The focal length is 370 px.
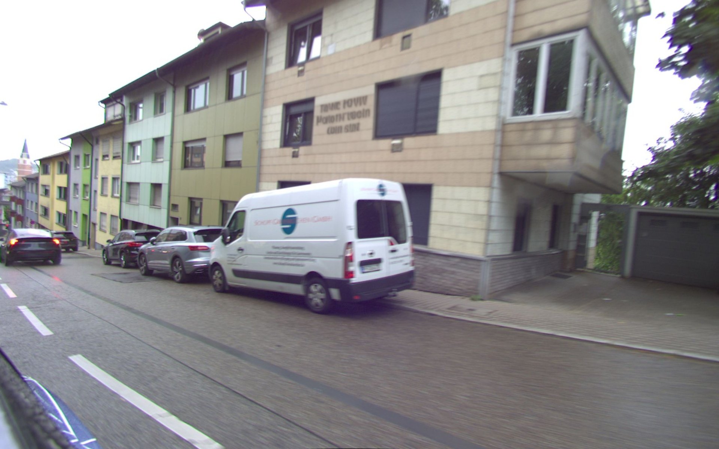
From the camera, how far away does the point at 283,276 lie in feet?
24.4

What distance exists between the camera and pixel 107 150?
2913 cm

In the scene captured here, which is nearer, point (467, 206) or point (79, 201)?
point (467, 206)

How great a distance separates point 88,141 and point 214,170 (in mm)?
24080

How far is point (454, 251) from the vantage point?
28.2ft

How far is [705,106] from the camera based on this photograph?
6261 mm

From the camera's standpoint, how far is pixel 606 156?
9.03 m

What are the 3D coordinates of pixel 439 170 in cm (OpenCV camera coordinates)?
(203, -122, 891)

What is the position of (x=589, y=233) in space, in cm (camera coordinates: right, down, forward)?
(811, 34, 1287)

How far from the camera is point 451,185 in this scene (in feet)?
28.4

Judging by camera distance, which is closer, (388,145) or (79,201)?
(388,145)

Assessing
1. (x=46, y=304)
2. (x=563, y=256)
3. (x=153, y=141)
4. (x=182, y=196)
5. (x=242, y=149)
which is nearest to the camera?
(x=46, y=304)

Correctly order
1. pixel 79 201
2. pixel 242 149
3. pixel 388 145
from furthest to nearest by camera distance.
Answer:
1. pixel 79 201
2. pixel 242 149
3. pixel 388 145

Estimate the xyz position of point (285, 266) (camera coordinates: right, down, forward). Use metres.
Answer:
(-1.37, 0.83, 7.45)

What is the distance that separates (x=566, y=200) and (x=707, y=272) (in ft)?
13.7

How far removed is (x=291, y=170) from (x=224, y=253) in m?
4.66

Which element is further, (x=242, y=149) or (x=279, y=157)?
(x=242, y=149)

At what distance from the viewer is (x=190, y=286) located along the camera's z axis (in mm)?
10559

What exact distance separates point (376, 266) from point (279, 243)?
2.12 metres

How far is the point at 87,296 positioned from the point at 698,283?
16567mm

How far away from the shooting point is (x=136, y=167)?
2403 cm

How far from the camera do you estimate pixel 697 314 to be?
729cm

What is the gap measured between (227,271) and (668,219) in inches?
514
